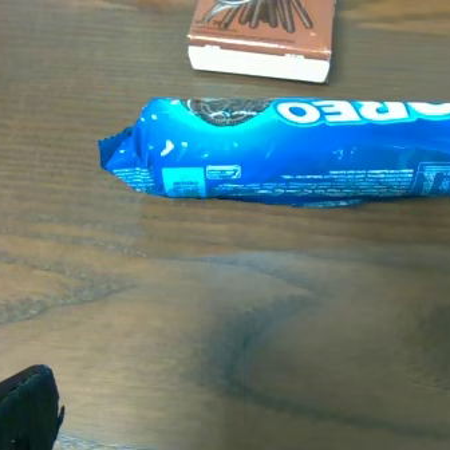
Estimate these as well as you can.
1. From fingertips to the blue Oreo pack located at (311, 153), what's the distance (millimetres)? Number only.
108
